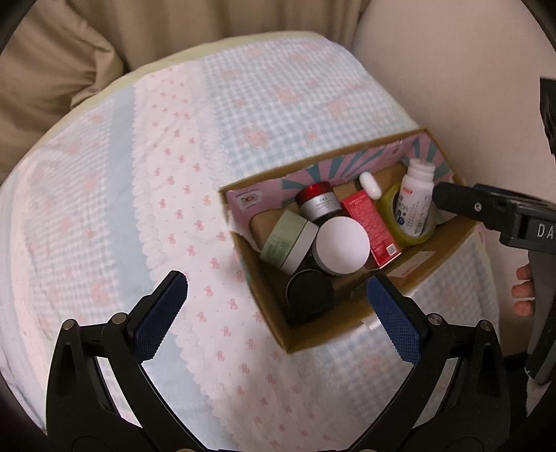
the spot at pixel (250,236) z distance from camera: 261 millimetres
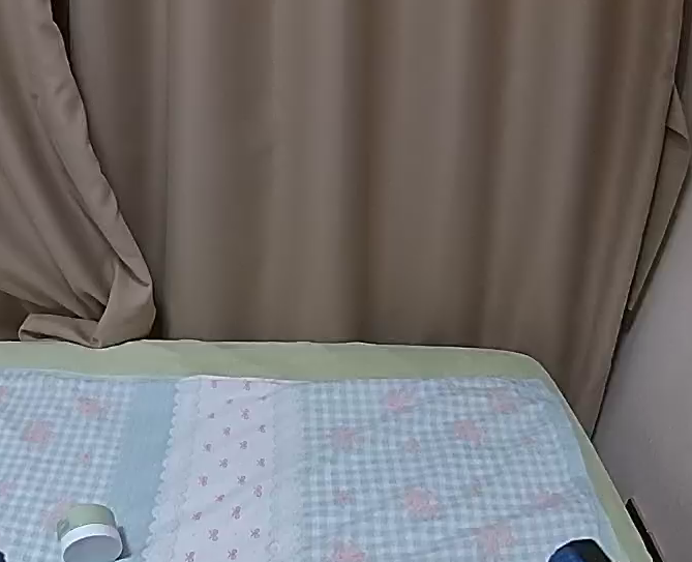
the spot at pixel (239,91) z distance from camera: 889 millimetres
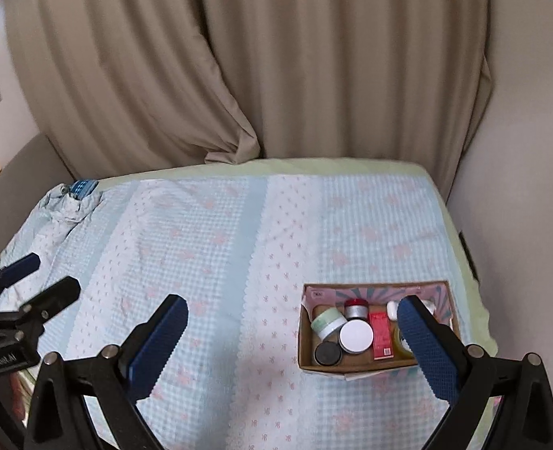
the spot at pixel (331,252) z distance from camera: 620 millimetres
